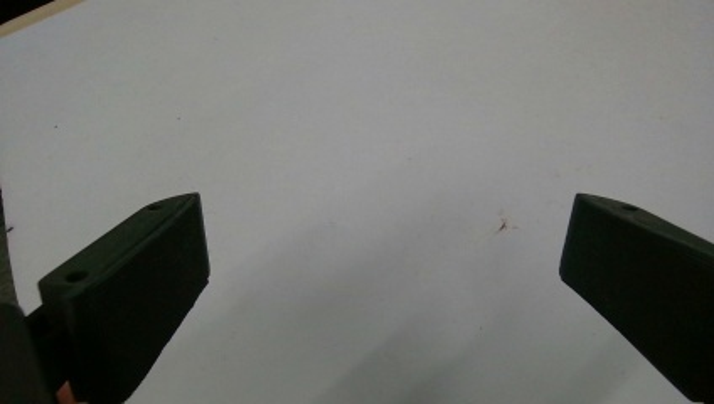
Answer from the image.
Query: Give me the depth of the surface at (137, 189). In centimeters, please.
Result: about 20.2 centimeters
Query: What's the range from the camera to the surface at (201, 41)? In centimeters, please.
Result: about 27.2 centimeters
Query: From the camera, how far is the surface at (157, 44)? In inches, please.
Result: about 11.0 inches
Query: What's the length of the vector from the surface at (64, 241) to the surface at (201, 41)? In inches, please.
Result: about 6.6 inches
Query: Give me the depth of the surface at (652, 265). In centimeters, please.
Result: about 7.0 centimeters
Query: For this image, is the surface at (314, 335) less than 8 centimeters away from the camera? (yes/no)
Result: no
